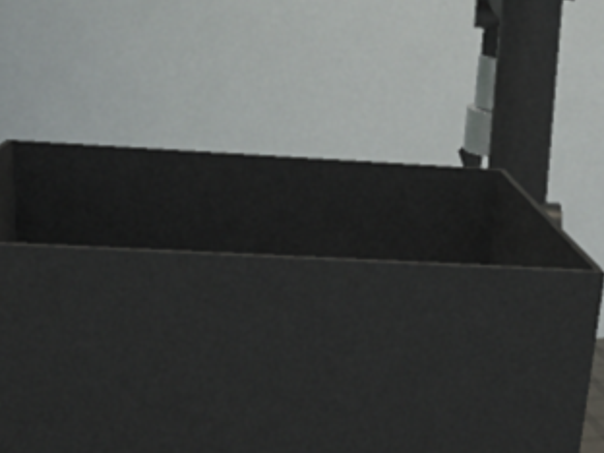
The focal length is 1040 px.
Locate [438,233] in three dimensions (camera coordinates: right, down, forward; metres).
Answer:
(0.115, 0.005, 0.874)

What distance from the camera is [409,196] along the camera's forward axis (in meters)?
0.866

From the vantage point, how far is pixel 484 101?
4.369ft

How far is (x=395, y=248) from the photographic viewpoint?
877mm

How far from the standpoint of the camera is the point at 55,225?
0.870 metres

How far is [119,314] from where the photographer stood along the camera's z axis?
1.898ft

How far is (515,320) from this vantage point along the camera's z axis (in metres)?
0.582

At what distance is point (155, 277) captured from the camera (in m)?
0.574

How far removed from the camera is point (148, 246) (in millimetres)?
875

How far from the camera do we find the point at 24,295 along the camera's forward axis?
22.65 inches
